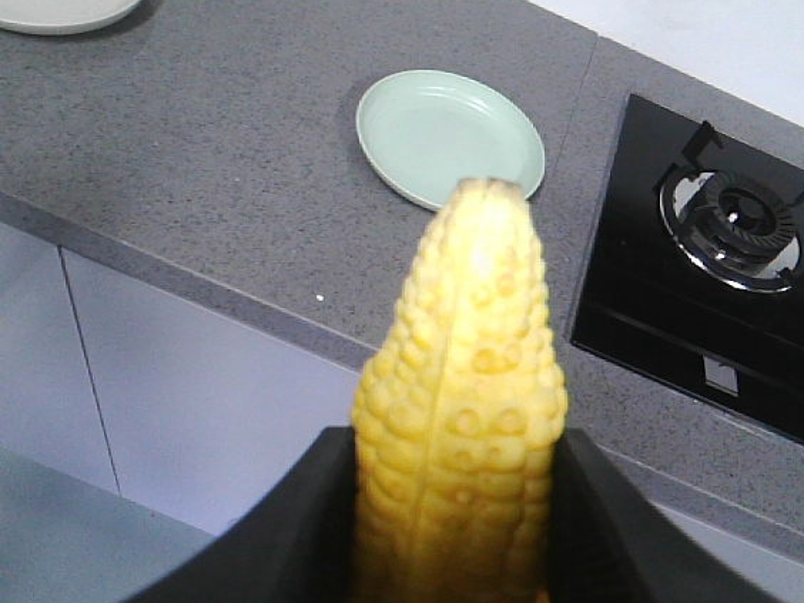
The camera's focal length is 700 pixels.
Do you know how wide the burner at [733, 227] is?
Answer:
Somewhere near 6.1in.
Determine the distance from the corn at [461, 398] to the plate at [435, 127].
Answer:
24.1in
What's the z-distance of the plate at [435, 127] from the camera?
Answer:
Maybe 27.0in.
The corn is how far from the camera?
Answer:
4.0in from the camera.
